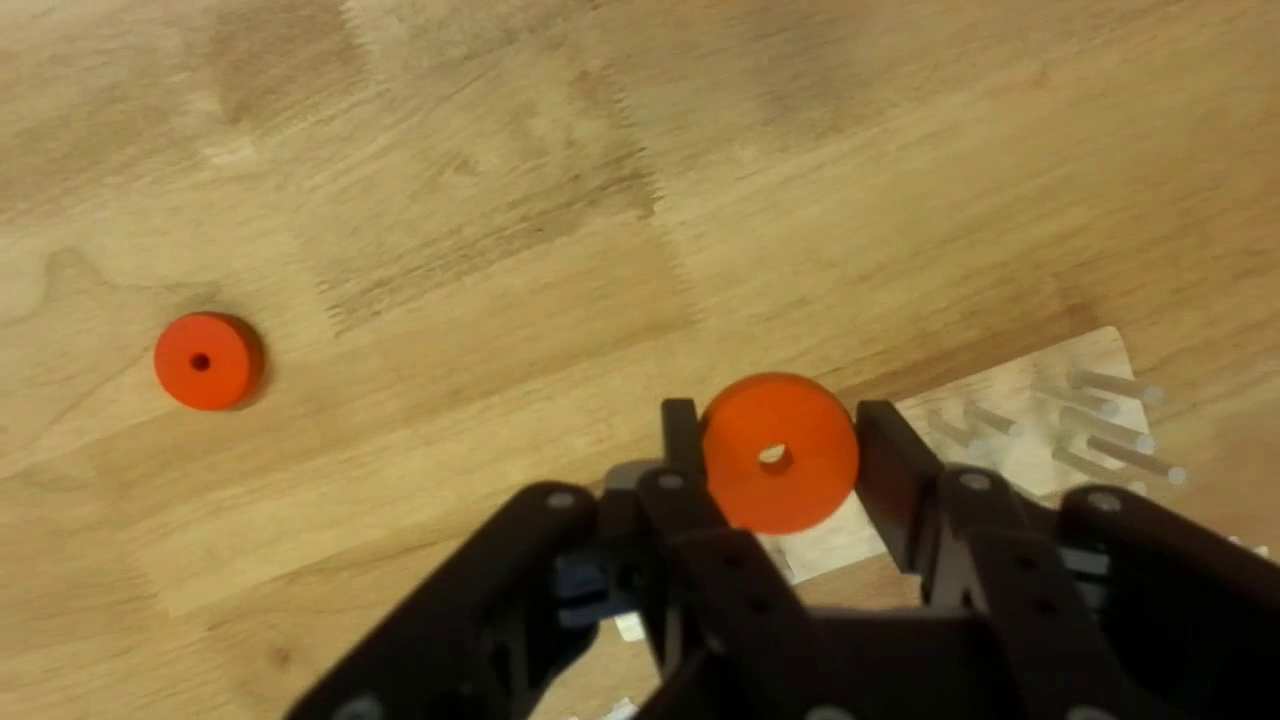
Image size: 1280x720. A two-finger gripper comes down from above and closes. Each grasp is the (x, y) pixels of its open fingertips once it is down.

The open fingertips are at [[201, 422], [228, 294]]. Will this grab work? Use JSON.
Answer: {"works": true}

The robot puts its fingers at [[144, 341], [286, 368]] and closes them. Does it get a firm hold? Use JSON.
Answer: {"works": true}

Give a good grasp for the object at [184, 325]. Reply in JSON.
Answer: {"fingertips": [[194, 283], [235, 435]]}

